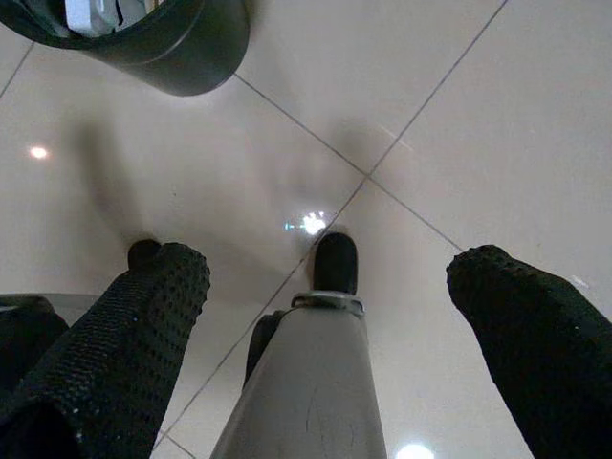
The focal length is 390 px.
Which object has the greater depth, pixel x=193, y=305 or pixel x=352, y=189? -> Ranking pixel x=193, y=305 and pixel x=352, y=189 by depth, the farther comes out as pixel x=352, y=189.
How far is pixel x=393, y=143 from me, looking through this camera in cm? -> Pixel x=393, y=143 is at a depth of 59.6 cm.
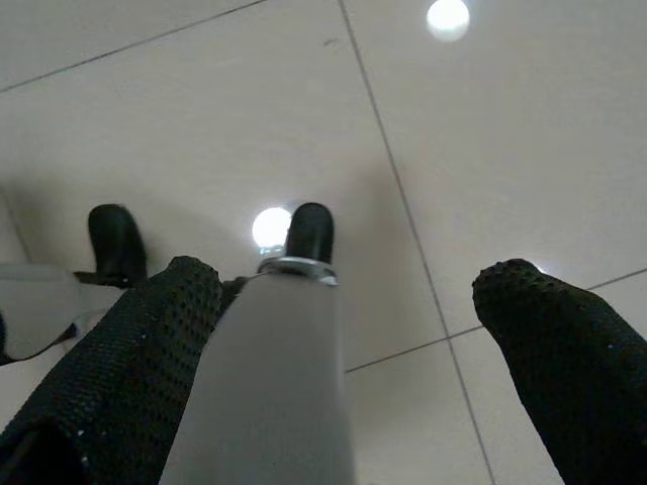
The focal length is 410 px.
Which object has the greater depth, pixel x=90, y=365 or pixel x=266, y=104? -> Ranking pixel x=90, y=365 and pixel x=266, y=104 by depth, the farther comes out as pixel x=266, y=104.
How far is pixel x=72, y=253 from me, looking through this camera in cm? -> Pixel x=72, y=253 is at a depth of 60.9 cm.
